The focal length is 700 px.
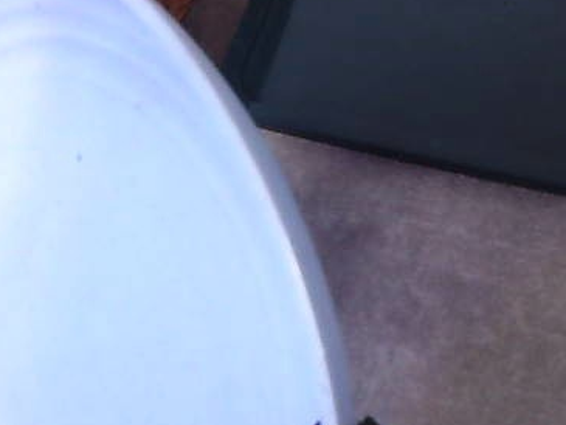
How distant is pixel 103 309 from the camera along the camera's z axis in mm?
165

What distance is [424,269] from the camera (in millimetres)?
297

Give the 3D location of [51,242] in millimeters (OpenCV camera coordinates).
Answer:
(-55, 8, 174)

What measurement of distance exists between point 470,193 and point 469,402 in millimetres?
91

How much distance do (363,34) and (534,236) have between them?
13.7cm

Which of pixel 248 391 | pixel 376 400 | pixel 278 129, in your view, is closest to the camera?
pixel 248 391

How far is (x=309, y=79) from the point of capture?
1.179 ft

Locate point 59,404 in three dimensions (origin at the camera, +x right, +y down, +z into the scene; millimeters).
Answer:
(-56, 48, 179)

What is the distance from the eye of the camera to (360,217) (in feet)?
1.051

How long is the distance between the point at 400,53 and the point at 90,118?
21.8cm

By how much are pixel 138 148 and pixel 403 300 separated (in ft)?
0.582

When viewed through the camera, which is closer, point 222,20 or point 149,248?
point 149,248

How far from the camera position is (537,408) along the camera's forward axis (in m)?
0.256

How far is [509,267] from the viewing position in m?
0.281

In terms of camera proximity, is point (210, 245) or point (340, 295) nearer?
point (210, 245)

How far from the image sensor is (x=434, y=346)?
282 millimetres

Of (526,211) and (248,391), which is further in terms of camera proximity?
(526,211)

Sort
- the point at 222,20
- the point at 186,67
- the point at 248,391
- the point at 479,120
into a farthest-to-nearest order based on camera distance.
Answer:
the point at 222,20 → the point at 479,120 → the point at 248,391 → the point at 186,67

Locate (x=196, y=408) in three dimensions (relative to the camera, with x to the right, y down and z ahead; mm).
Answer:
(-18, 41, 146)

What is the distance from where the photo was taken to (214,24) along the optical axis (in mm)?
405

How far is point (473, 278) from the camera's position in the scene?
28.6 centimetres

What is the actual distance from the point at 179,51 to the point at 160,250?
0.178ft

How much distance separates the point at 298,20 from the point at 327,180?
0.095m
